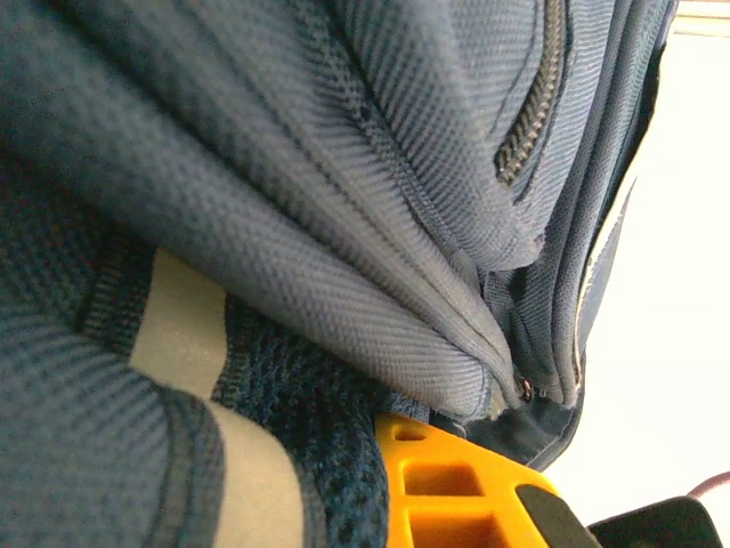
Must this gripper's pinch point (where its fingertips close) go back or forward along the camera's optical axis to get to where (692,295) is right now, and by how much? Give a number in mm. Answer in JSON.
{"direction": "forward", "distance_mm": 458}

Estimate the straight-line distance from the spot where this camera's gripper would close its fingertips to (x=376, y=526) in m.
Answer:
0.044

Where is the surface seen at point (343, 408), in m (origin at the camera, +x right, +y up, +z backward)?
(-0.003, -0.021, -0.070)

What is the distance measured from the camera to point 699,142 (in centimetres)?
56.4

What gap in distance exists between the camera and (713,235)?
548 millimetres

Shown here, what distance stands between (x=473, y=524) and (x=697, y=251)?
64.5 cm

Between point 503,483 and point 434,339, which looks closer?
point 503,483

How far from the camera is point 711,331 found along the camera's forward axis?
0.538 meters

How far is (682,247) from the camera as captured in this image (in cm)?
56.3

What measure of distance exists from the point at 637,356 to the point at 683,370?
51 mm

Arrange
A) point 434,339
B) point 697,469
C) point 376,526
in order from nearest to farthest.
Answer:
point 376,526 → point 434,339 → point 697,469

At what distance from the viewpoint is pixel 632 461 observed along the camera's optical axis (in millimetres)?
567

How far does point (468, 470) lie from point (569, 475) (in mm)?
649

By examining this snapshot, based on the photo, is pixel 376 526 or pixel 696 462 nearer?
pixel 376 526

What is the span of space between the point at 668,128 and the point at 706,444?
0.401 metres

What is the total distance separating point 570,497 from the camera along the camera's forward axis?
60.1cm

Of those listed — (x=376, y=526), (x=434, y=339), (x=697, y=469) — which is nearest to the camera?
(x=376, y=526)

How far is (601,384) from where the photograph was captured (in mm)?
595

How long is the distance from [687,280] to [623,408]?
18.3 cm

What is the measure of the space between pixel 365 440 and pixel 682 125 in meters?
0.698

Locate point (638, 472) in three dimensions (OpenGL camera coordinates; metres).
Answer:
(0.356, -0.257, -0.563)

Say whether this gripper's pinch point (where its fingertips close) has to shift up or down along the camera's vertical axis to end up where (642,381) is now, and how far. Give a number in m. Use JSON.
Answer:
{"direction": "down", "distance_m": 0.109}

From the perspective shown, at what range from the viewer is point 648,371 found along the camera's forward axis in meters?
0.568

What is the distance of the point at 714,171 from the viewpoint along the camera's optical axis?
553 mm

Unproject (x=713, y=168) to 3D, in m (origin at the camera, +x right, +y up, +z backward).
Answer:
(0.445, 0.129, -0.554)

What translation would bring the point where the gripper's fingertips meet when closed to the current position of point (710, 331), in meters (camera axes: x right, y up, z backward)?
(0.428, -0.040, -0.445)

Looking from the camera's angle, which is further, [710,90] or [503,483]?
[710,90]
